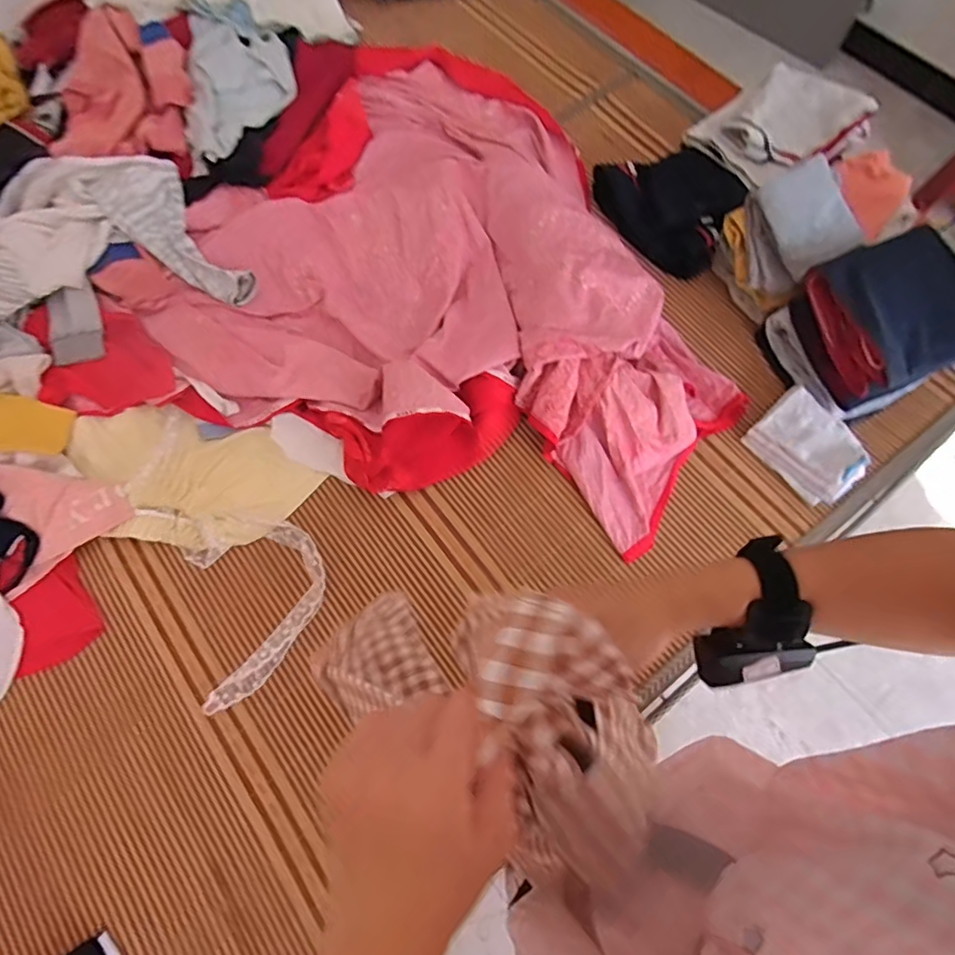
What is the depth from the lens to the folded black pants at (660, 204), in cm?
103.4
